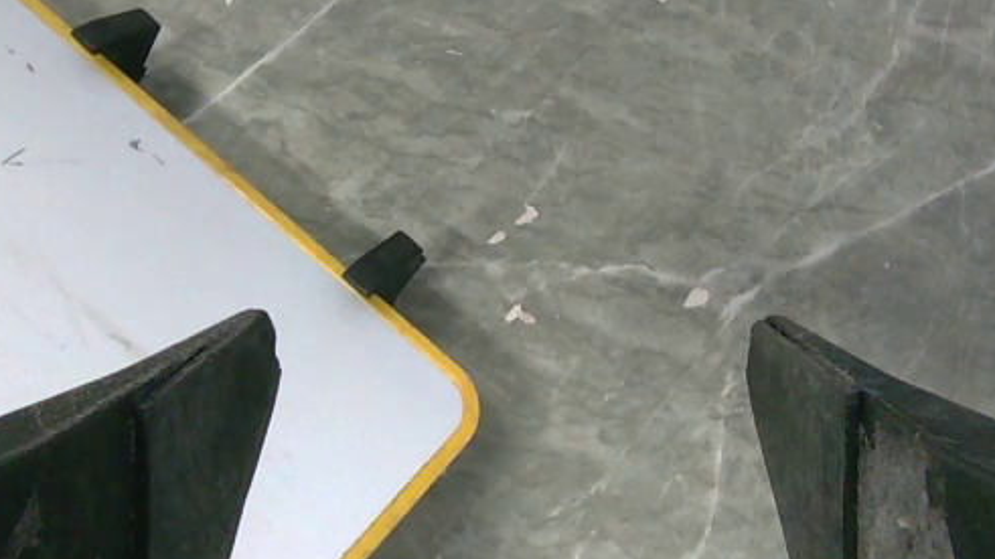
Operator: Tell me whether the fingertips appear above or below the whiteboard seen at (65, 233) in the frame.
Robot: below
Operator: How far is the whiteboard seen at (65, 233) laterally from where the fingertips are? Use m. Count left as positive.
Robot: 0.160
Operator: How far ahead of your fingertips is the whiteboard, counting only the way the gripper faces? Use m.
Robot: 0.089
